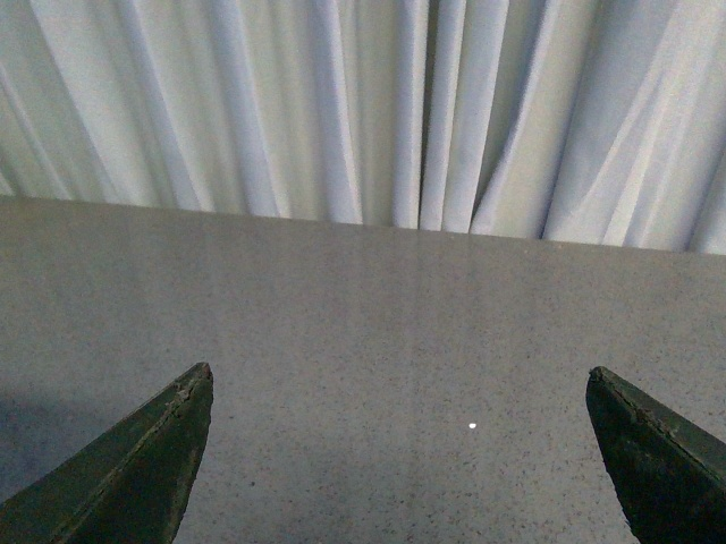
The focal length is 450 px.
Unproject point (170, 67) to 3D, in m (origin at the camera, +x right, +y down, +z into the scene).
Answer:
(-0.275, -0.301, 0.640)

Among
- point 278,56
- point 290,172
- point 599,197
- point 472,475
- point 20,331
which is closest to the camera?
point 472,475

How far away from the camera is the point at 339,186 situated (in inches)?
26.61

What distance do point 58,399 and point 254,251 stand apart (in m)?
0.305

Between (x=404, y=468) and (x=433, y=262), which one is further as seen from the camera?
(x=433, y=262)

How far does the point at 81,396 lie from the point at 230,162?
1.394 ft

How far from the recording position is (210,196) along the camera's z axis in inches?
30.27

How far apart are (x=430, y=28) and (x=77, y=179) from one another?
0.667 meters

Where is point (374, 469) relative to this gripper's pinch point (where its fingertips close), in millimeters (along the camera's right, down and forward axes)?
(1, 126, 248)

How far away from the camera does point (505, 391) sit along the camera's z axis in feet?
1.347

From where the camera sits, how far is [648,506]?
0.264 ft

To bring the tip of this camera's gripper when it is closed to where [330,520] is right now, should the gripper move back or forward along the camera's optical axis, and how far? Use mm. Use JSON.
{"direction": "forward", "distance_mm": 215}

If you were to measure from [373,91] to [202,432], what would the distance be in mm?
579

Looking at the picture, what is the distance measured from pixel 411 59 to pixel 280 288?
318mm

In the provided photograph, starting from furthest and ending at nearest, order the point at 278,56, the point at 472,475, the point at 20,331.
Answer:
the point at 278,56 → the point at 20,331 → the point at 472,475

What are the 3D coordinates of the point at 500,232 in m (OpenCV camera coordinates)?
(0.198, -0.064, 0.652)

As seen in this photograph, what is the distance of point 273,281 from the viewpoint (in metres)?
0.576

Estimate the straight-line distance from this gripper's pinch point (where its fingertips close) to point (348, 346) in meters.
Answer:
0.373

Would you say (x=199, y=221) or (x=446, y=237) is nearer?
(x=446, y=237)

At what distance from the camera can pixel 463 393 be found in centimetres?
41.0

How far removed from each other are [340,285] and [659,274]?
1.318 feet

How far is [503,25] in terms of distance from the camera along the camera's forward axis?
47.9 centimetres

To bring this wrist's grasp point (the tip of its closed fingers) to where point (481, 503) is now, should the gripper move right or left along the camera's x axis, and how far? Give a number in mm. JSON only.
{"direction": "right", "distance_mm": 77}

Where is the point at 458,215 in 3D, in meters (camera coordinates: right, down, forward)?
(0.136, -0.087, 0.642)

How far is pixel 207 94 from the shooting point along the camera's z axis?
66.1cm

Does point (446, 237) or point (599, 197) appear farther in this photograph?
point (446, 237)

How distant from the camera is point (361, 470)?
1.140 ft
